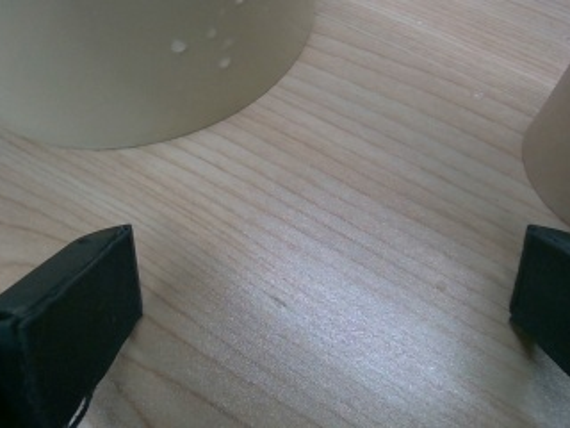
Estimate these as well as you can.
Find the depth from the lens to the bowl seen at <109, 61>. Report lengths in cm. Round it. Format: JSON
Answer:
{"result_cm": 9}
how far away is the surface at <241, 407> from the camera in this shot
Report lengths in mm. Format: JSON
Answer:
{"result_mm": 88}
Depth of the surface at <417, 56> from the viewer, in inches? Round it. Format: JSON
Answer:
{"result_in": 5}
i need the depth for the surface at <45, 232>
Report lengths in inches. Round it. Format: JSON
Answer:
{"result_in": 4}
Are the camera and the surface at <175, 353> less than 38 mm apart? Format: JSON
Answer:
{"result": false}
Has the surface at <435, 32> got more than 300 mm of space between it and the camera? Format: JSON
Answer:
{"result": false}
